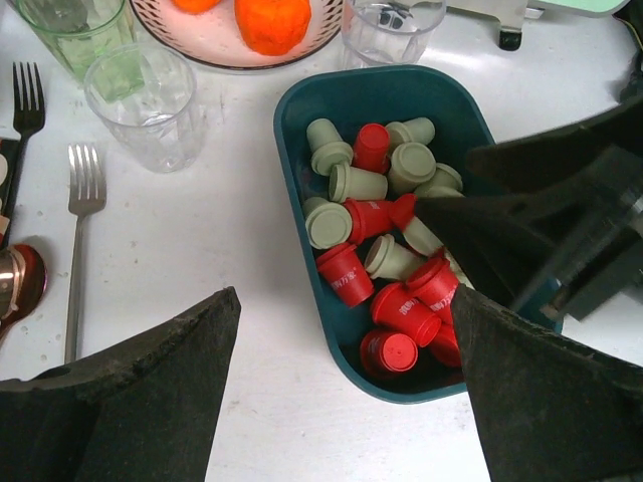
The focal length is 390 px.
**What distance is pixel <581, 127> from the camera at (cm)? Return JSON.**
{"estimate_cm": 18.7}

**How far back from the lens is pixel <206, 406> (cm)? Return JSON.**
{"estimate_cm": 11.1}

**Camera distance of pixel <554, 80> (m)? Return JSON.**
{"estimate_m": 0.421}

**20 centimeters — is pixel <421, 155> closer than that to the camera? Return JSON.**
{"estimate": false}

